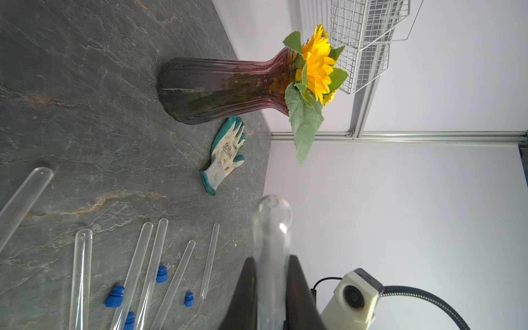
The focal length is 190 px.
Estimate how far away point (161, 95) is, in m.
0.29
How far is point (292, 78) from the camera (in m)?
0.22
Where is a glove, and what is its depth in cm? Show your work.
Location: (230, 139)
Edges: (210, 194), (241, 120)
Apparent size = √((241 - 210)² + (194 - 120)²) = 80 px
True size ≈ 20.4 cm
Depth = focal length × true size / apparent size = 190 × 20.4 / 80 = 48.4 cm
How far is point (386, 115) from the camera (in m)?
0.69
